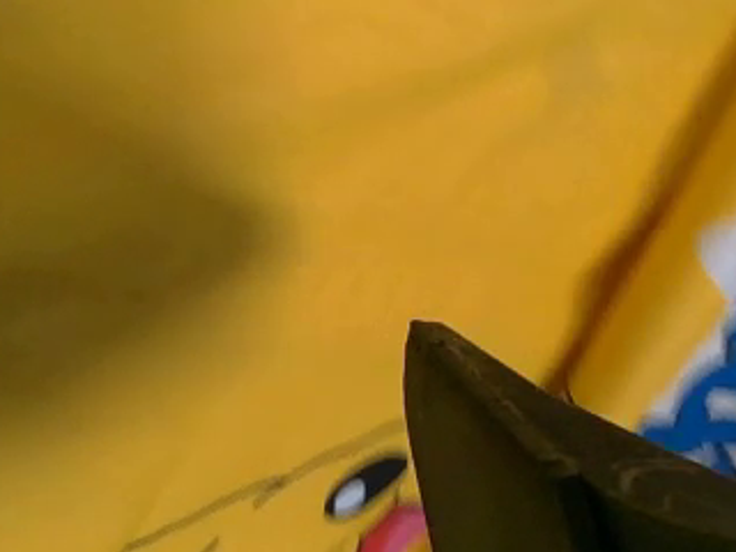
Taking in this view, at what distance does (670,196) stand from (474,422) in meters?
0.164

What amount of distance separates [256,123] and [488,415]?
0.232 feet

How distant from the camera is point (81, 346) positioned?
161 millimetres

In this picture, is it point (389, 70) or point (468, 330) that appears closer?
point (389, 70)

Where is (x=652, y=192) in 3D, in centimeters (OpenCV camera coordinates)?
(7.4, -2.3, 25.4)

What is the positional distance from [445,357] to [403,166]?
0.070 metres

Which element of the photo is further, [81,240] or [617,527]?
[81,240]

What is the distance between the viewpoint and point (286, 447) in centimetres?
23.3

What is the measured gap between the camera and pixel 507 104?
0.643 feet

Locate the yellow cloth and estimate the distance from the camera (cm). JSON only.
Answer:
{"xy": [178, 24], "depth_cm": 12.9}

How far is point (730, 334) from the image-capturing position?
32.8 cm

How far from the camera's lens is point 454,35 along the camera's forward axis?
17.1cm

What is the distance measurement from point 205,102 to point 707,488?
9.1cm

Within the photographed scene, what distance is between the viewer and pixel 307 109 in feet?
0.521

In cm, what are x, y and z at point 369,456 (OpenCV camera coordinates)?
(-0.1, 5.2, 26.8)

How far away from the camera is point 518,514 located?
0.097m

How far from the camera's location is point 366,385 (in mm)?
238
